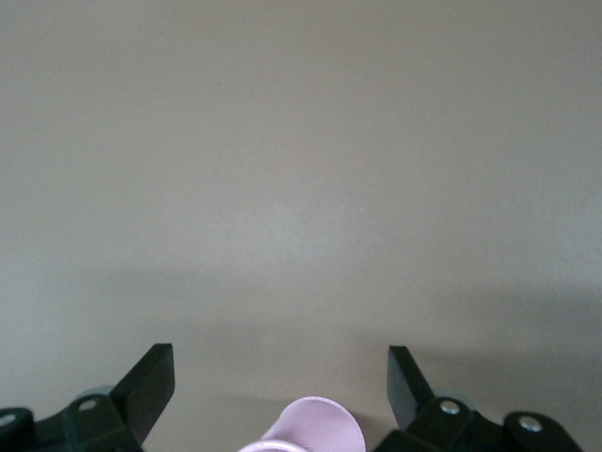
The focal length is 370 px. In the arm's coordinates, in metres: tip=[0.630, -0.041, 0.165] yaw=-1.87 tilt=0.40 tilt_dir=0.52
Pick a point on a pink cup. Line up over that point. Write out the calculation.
Pink cup: at (314, 424)
Going straight down, the gripper lands at: (349, 333)
Error right in the image ≈ -0.021 m
Error up in the image ≈ -0.062 m
Image right, in the arm's axes = (cos(yaw), sin(yaw)) = (cos(-1.87), sin(-1.87)) = (-0.295, -0.956)
Image up, in the arm's axes = (-sin(yaw), cos(yaw)) = (0.956, -0.295)
Move = error right * image right + error up * image up = -0.021 * (-0.295, -0.956) + (-0.062) * (0.956, -0.295) = (-0.053, 0.038) m
New position = tip + move = (0.630, -0.041) + (-0.053, 0.038) = (0.577, -0.003) m
Length of the move = sqrt((-0.053)^2 + 0.038^2) = 0.065 m
Lined up to begin with (within 0.02 m)? 0.065 >= 0.02, so no
